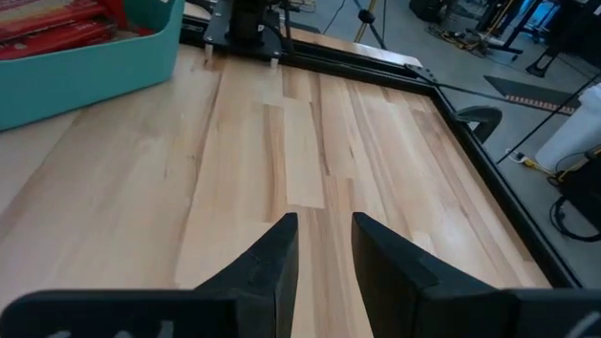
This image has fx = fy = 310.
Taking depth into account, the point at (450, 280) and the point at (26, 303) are 6.6 centimeters apart.
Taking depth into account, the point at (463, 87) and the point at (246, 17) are 283.7 centimeters apart.
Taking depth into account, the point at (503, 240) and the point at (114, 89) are 48.4 centimeters apart.
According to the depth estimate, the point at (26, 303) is 3.3 centimeters from the camera.
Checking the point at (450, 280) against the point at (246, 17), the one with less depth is the point at (450, 280).
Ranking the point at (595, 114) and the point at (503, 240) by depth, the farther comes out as the point at (595, 114).
